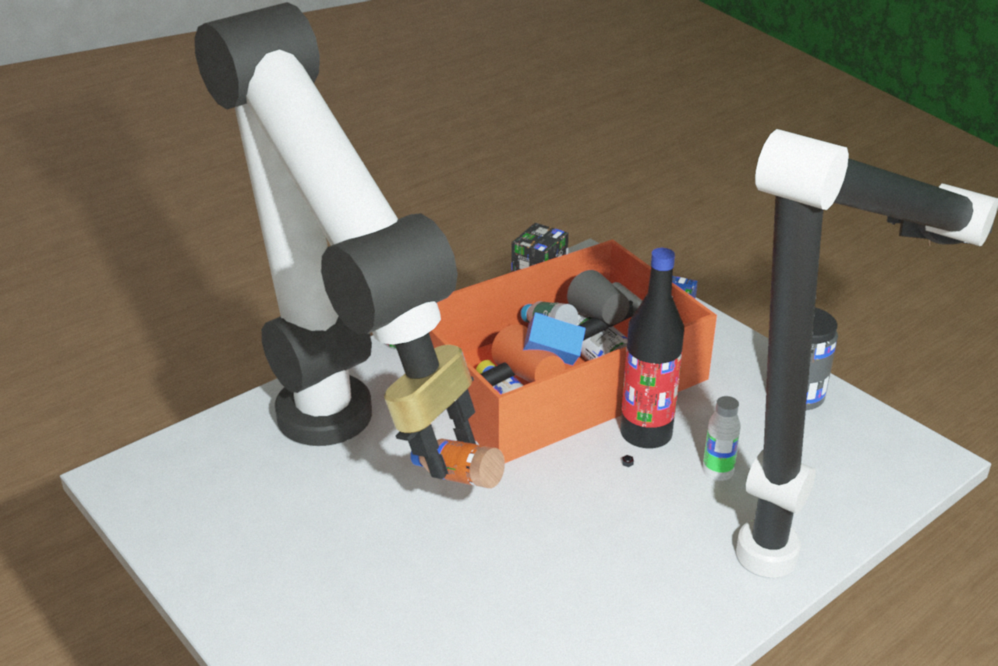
Guess how far the cup at pixel column 597, row 297 is from the lens.
Answer: about 1.74 m
What is the depth value of the bottle at pixel column 468, row 462?
Answer: about 1.40 m
Verify: the point at column 716, row 422 has smaller depth from the camera than the point at column 844, row 337. Write 1 for yes and 0 for no.
Answer: 1
How far apart, point to point, are the bottle at pixel column 468, row 462 and the point at column 621, row 400?
Answer: about 0.37 m
How far apart are the block at pixel column 554, row 338 and the cup at pixel column 597, row 297 in real space, point to point?
Answer: about 0.12 m
